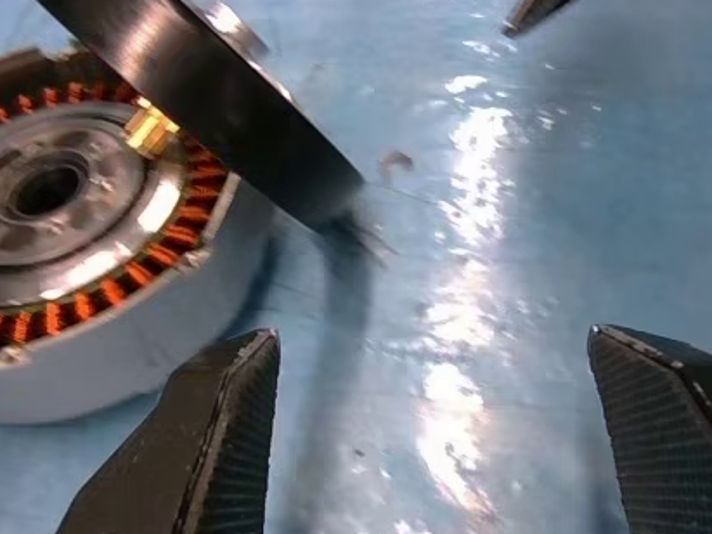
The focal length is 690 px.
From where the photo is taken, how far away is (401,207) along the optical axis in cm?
17.4

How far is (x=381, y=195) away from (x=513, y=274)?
4.1 cm

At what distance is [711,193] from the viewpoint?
168 millimetres

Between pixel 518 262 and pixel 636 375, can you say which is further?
pixel 518 262

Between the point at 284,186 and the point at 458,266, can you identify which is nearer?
the point at 284,186

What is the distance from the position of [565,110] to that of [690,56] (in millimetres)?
47

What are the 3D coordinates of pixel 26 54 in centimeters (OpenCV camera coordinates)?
(-8.3, -5.4, 17.7)

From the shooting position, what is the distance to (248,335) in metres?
0.109

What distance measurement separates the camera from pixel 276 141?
11.9 centimetres

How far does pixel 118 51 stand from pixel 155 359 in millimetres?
57

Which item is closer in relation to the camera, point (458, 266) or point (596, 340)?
point (596, 340)

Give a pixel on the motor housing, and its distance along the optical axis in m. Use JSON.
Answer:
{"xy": [35, 257], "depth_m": 0.136}

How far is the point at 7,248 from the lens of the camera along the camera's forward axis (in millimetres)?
138

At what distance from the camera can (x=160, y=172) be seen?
0.480ft

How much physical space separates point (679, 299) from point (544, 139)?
5.9 cm

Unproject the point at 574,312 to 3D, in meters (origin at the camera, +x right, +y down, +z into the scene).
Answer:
(0.048, 0.010, 0.149)

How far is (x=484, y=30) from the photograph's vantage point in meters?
0.220

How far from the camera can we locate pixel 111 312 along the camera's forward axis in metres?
0.120
